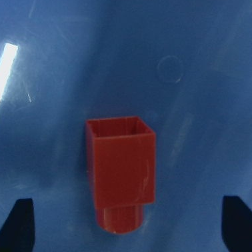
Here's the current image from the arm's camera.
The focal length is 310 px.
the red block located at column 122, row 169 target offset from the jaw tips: Left 0.2 cm, up 2.1 cm, back 0.6 cm.
